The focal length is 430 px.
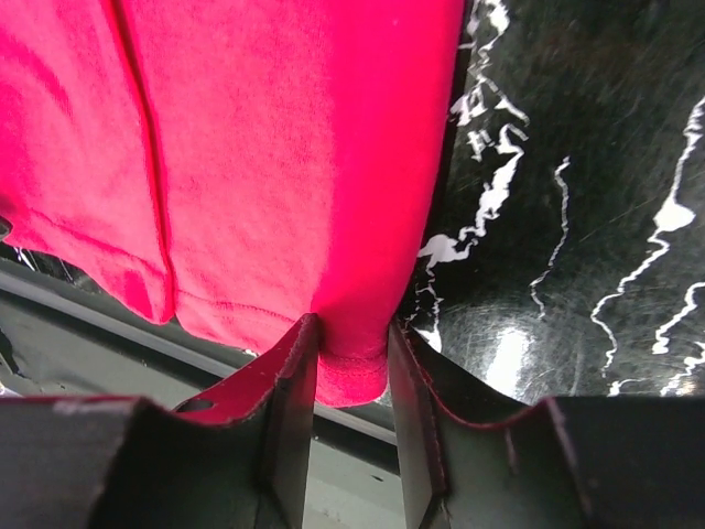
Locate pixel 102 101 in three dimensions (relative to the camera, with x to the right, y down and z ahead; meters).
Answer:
(-0.089, -0.058, 0.149)

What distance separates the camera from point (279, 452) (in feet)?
0.24

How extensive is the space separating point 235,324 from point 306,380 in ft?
0.23

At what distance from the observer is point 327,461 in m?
0.21

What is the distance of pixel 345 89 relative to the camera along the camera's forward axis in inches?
4.41

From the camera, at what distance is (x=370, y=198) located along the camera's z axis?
0.394 ft

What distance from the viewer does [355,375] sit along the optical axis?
0.15 meters

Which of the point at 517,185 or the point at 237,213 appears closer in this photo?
the point at 517,185

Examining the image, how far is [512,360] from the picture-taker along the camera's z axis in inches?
5.43

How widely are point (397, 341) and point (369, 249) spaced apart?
28 millimetres

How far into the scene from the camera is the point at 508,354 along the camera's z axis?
0.14 meters

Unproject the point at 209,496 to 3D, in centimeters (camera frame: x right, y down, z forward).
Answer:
(-1.7, 2.7, 5.1)

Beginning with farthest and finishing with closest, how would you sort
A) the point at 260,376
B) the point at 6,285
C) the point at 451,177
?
the point at 6,285, the point at 451,177, the point at 260,376

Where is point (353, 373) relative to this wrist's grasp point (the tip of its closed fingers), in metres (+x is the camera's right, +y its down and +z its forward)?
(0.000, 0.017, 0.001)

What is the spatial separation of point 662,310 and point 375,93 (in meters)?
0.09

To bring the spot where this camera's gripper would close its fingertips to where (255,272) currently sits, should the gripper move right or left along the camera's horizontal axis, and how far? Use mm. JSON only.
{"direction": "left", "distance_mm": 35}

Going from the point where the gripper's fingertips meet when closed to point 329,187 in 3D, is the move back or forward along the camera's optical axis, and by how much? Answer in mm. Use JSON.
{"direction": "back", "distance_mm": 21}

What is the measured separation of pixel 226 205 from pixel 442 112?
8.1 cm

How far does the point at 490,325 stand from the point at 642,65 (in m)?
0.08

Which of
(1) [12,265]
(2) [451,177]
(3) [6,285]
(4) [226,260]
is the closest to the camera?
(2) [451,177]

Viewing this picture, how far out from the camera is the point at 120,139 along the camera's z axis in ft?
0.51

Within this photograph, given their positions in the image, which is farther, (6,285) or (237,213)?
(6,285)

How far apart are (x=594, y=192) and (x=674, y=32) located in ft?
0.11

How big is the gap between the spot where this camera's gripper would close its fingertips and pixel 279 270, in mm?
32

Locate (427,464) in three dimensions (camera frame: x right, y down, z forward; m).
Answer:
(0.011, 0.032, 0.069)

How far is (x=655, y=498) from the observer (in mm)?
30

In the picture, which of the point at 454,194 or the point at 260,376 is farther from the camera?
the point at 454,194
